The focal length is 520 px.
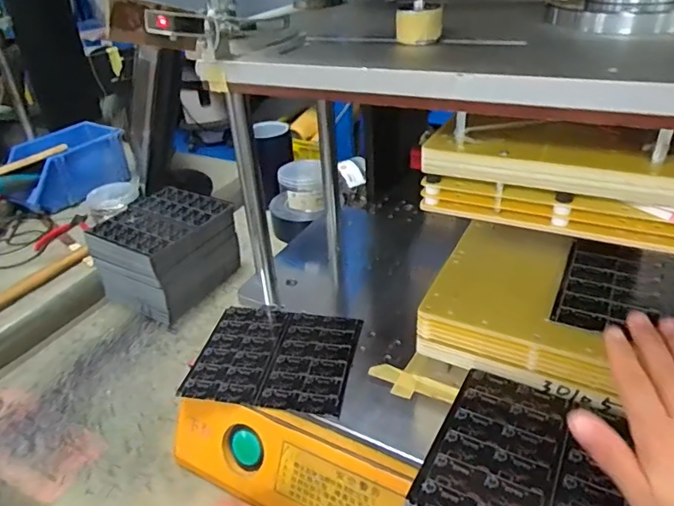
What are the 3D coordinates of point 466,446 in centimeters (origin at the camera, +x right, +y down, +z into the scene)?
(9.6, 14.4, 39.4)

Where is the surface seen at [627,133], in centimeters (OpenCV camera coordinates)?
(19.8, -8.2, 36.7)

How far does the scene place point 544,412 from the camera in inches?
16.46

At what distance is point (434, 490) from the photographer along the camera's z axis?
366 mm

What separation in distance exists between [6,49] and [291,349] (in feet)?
2.796

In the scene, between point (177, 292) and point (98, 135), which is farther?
point (98, 135)

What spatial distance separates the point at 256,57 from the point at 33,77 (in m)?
0.889

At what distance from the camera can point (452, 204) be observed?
0.407 m

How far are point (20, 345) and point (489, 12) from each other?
2.403 feet

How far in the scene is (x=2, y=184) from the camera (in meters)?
0.866

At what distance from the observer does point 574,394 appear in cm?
43.3

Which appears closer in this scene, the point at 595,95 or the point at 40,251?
the point at 595,95

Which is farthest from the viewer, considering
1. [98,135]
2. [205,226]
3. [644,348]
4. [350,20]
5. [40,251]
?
[98,135]

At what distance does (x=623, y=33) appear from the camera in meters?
0.404

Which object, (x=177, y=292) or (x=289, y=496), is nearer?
(x=289, y=496)

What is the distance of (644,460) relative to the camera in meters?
0.311

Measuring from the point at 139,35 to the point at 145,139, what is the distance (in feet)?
1.937

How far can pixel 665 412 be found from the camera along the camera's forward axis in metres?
0.323

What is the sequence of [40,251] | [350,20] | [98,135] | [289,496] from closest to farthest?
[289,496]
[350,20]
[40,251]
[98,135]

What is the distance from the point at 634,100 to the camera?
1.009 feet

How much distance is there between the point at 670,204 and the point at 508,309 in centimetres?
16.3

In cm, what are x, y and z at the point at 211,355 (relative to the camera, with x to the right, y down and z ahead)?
(-13.3, 10.9, 54.6)

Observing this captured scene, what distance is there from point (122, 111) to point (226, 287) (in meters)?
0.729
